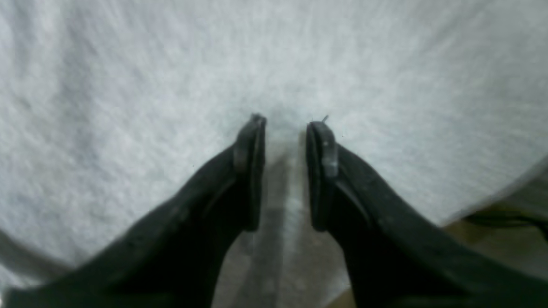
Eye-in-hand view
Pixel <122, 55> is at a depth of twelve centimetres.
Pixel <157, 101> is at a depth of thirteen centimetres.
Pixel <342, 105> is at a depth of fifteen centimetres.
